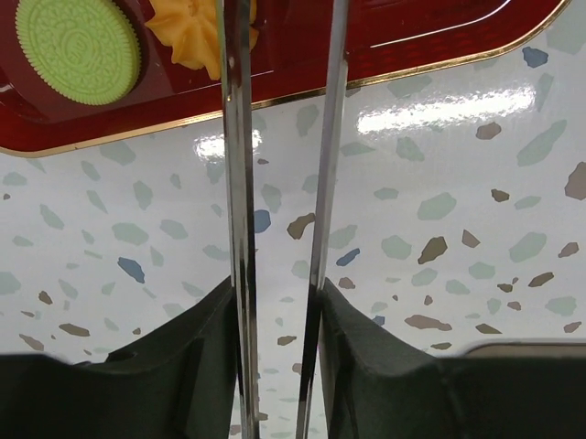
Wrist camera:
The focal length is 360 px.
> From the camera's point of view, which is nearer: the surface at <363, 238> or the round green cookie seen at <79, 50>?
the round green cookie seen at <79, 50>
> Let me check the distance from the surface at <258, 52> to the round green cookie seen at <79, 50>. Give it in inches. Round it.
3 inches
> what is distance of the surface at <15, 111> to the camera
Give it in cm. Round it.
16 centimeters
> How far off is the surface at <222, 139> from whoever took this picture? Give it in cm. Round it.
17 centimeters
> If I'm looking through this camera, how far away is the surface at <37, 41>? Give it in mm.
135 millimeters
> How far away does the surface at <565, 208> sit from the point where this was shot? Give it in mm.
176 millimeters
